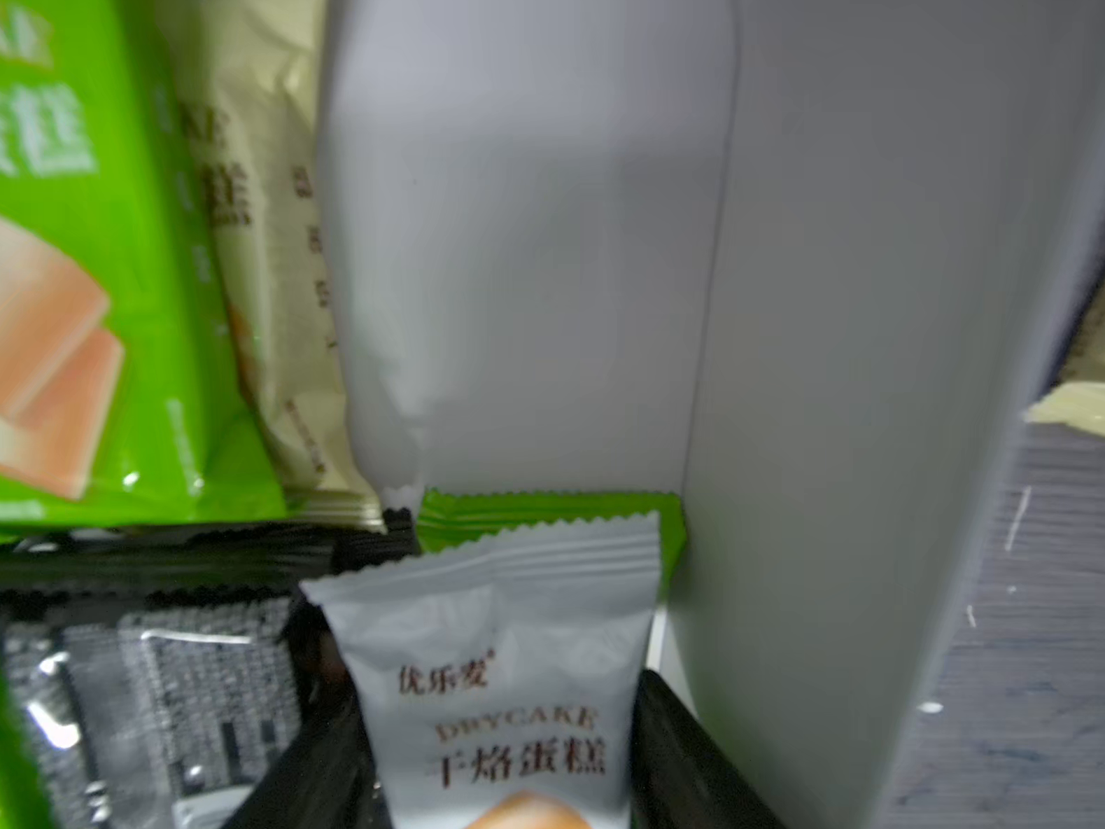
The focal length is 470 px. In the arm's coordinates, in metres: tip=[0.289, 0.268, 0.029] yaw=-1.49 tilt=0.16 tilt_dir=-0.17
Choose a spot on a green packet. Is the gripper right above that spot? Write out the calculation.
Green packet: at (57, 407)
Where the gripper would land: (520, 690)
Offset right in the picture ~ -0.063 m
Offset up in the picture ~ 0.059 m
Picture right, in the arm's axes = (cos(yaw), sin(yaw)) = (cos(-1.49), sin(-1.49)) = (0.081, -0.997)
Picture up, in the arm's axes = (-sin(yaw), cos(yaw)) = (0.997, 0.081)
Move = offset right * picture right + offset up * picture up = -0.063 * (0.081, -0.997) + 0.059 * (0.997, 0.081) = (0.054, 0.068) m
Goal = tip + move = (0.289, 0.268) + (0.054, 0.068) = (0.343, 0.336) m
Length of the move = sqrt(0.054**2 + 0.068**2) = 0.087 m
Lined up (within 0.02 m)? 0.087 >= 0.02, so no
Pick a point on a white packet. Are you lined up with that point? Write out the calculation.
White packet: at (490, 637)
Where the gripper would land: (520, 690)
Offset right in the picture ~ -0.006 m
Offset up in the picture ~ 0.028 m
Picture right, in the arm's axes = (cos(yaw), sin(yaw)) = (cos(-1.49), sin(-1.49)) = (0.081, -0.997)
Picture up, in the arm's axes = (-sin(yaw), cos(yaw)) = (0.997, 0.081)
Move = offset right * picture right + offset up * picture up = -0.006 * (0.081, -0.997) + 0.028 * (0.997, 0.081) = (0.027, 0.008) m
Goal = tip + move = (0.289, 0.268) + (0.027, 0.008) = (0.316, 0.276) m
Length of the move = sqrt(0.027**2 + 0.008**2) = 0.028 m
Lined up (within 0.02 m)? 0.028 >= 0.02, so no
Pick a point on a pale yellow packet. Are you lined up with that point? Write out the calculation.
Pale yellow packet: at (248, 47)
Where the gripper would land: (520, 690)
Offset right in the picture ~ -0.039 m
Offset up in the picture ~ 0.103 m
Picture right, in the arm's axes = (cos(yaw), sin(yaw)) = (cos(-1.49), sin(-1.49)) = (0.081, -0.997)
Picture up, in the arm's axes = (-sin(yaw), cos(yaw)) = (0.997, 0.081)
Move = offset right * picture right + offset up * picture up = -0.039 * (0.081, -0.997) + 0.103 * (0.997, 0.081) = (0.100, 0.047) m
Goal = tip + move = (0.289, 0.268) + (0.100, 0.047) = (0.389, 0.315) m
Length of the move = sqrt(0.100**2 + 0.047**2) = 0.110 m
Lined up (within 0.02 m)? 0.110 >= 0.02, so no
